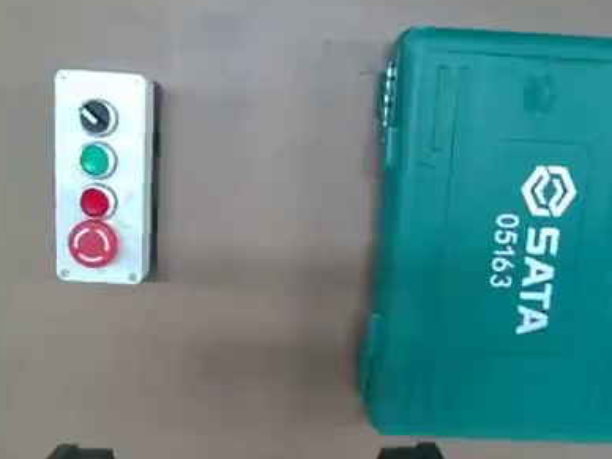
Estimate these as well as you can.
Can you tell how far pixel (346,147) is from the camera?
A) 107 centimetres
B) 203 centimetres
C) 56 centimetres
Answer: C) 56 centimetres
Can you tell how far pixel (248,54) is from the camera?
A) 54 centimetres
B) 32 centimetres
Answer: A) 54 centimetres
Can you tell how far pixel (491,144) is from the camera?
A) 19 centimetres
B) 31 centimetres
C) 49 centimetres
D) 79 centimetres
Answer: C) 49 centimetres
Can you tell how far pixel (38,71) is from the camera?
A) 27 centimetres
B) 54 centimetres
Answer: B) 54 centimetres
Can you tell how far pixel (254,253) is from the camera?
A) 57 centimetres
B) 27 centimetres
C) 13 centimetres
D) 120 centimetres
Answer: A) 57 centimetres
Can you tell how far pixel (128,41) is from the camera?
A) 97 centimetres
B) 54 centimetres
Answer: B) 54 centimetres
How far is pixel (346,147) away from pixel (38,71)?
A) 41 centimetres
B) 28 centimetres
Answer: B) 28 centimetres
